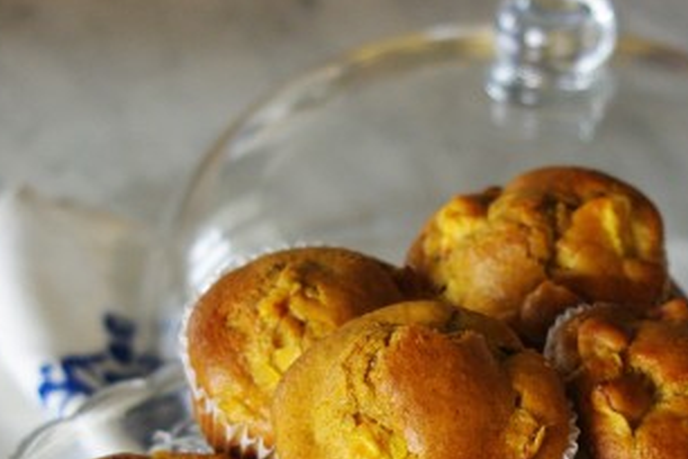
If you measured from the camera, would point (673, 340) or point (542, 127) be closer? point (673, 340)
Which is the far one, point (324, 129) or the cracked muffin top at pixel (419, 424)? point (324, 129)
Could you estimate how far point (612, 406) is from the camera? [cm] 65.0 centimetres
Any idea how far the cracked muffin top at pixel (419, 424) is from point (324, 129)? [cm] 30.6 centimetres
